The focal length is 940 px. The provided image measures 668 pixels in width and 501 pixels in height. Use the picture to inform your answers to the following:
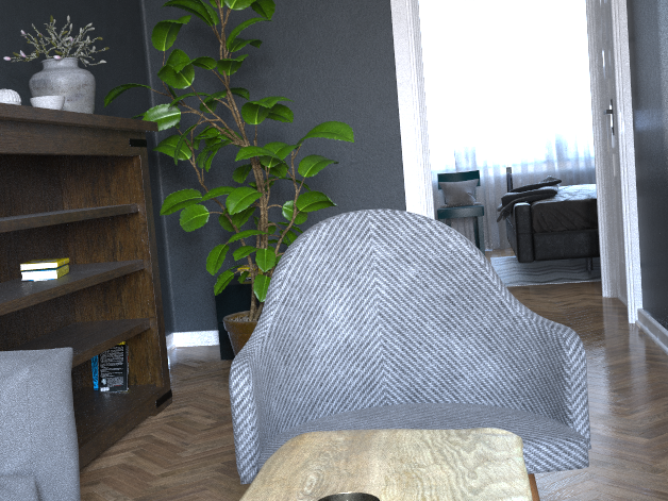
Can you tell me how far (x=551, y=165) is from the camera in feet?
30.6

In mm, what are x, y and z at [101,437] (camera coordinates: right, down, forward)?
(-790, 638, 3145)

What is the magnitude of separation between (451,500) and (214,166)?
4335 millimetres

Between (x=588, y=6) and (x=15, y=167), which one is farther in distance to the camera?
(x=588, y=6)

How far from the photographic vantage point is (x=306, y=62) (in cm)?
506

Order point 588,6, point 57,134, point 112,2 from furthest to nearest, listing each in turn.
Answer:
point 588,6 > point 112,2 > point 57,134

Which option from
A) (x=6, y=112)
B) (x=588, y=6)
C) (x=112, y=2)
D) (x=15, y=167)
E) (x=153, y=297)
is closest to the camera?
(x=6, y=112)

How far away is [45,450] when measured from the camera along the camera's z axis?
5.75 feet

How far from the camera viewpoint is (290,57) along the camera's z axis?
5.08 metres

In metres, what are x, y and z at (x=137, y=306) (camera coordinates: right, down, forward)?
(-0.81, 0.23, 3.86)

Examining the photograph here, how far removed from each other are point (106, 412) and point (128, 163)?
103 cm

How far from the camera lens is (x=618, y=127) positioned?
16.0 feet

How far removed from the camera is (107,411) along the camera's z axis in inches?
136

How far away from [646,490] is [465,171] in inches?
278

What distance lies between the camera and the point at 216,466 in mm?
2976

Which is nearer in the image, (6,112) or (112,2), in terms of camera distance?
(6,112)

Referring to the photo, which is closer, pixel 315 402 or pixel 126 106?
pixel 315 402

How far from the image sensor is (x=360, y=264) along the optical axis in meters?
1.98

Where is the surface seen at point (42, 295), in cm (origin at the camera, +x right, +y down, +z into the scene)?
(-90, 14, 285)

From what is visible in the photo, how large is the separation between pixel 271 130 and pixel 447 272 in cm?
329

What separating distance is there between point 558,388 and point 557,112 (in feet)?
25.9

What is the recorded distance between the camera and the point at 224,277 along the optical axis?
4.06 metres

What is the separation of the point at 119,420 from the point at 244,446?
1.78m
